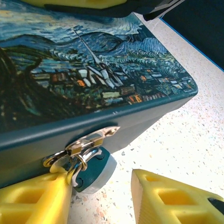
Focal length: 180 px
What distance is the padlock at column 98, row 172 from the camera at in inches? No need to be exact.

3

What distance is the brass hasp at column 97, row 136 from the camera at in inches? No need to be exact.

3

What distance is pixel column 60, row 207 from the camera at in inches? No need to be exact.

3

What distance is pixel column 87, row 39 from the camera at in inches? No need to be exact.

3

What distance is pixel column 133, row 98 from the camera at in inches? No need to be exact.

3

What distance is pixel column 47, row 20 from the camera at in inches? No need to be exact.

3

